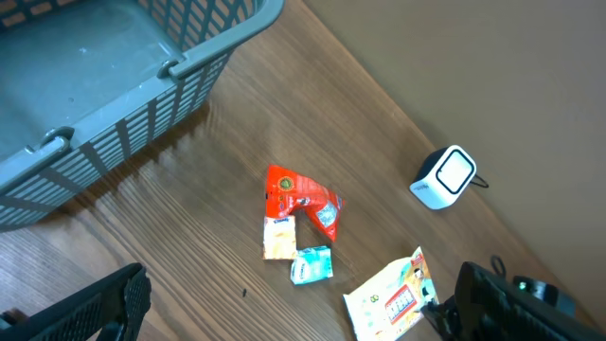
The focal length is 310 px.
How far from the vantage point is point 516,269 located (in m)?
0.77

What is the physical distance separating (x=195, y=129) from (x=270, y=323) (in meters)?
0.35

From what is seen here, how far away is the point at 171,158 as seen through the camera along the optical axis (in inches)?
19.86

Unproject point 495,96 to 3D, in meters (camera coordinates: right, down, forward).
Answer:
(0.378, -0.148, 0.600)

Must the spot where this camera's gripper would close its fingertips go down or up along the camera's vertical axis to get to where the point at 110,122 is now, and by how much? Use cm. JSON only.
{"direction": "up", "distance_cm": 7.0}

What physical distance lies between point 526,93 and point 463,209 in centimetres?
30.1

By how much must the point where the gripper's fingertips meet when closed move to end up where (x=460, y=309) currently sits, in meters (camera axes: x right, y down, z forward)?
(0.049, 0.009, -0.002)

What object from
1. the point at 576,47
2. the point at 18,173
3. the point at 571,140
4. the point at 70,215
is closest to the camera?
the point at 18,173

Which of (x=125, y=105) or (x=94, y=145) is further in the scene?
(x=94, y=145)

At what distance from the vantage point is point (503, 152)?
67.2 centimetres

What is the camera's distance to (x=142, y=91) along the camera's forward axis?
9.46 inches

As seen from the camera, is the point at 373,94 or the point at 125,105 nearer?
the point at 125,105

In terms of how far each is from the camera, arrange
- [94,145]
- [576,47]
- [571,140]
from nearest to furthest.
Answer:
[94,145], [576,47], [571,140]

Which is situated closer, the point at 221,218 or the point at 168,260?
the point at 168,260

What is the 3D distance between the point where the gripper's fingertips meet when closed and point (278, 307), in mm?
466

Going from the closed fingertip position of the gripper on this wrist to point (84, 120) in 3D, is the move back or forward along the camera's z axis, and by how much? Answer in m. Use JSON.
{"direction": "forward", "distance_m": 0.127}

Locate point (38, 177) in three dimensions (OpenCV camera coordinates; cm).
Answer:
(-22.7, 0.6, 26.0)

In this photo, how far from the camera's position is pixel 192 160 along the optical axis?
517 mm

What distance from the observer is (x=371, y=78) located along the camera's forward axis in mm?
730

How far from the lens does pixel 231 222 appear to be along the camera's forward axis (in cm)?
51.9

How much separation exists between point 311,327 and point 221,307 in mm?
160

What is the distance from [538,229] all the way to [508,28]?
51.5 centimetres

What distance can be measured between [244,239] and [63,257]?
0.25m

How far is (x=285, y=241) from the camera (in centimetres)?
51.6

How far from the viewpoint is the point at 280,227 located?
1.706ft

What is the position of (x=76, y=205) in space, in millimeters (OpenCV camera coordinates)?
(-326, 49, 436)

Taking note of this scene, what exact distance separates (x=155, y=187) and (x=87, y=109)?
14.6cm
